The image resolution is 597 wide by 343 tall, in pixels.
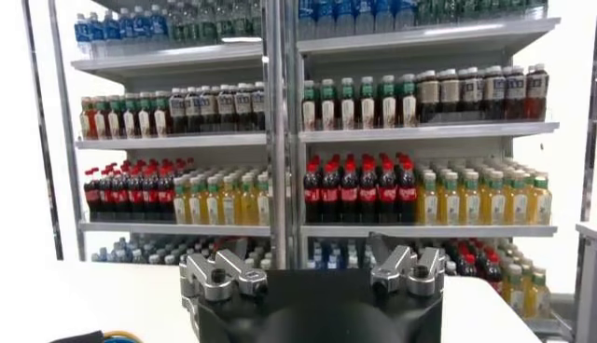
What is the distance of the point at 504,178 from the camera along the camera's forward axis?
1.081 metres

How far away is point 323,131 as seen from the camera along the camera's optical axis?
3.785ft

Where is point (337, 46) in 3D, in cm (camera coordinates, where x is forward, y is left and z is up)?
(113.8, -13.0, 47.6)

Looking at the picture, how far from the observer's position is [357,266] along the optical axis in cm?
119.0

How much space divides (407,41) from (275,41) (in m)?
0.471

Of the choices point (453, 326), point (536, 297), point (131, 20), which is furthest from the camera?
point (131, 20)

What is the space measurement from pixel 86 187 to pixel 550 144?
2066mm

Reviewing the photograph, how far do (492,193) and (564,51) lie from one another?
85.0 centimetres

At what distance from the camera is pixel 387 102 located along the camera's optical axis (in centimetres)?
113.3

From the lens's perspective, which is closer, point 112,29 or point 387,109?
point 387,109

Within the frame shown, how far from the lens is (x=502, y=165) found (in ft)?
3.886

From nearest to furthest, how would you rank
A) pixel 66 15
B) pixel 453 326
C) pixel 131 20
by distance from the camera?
1. pixel 453 326
2. pixel 131 20
3. pixel 66 15

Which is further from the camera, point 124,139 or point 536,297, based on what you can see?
point 124,139

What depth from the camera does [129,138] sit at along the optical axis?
4.372 ft

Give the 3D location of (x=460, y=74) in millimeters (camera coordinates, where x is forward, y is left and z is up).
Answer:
(1100, -567, 362)

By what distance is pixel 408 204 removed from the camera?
3.770 ft

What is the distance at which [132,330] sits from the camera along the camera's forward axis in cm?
49.3

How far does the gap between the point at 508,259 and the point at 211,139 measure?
1.227 m

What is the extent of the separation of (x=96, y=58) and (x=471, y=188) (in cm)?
161.2

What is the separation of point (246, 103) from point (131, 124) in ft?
1.705

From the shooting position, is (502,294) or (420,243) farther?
(420,243)

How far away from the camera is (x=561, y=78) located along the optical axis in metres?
1.375

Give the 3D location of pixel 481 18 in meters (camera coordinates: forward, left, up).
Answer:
(1.100, -0.646, 0.564)
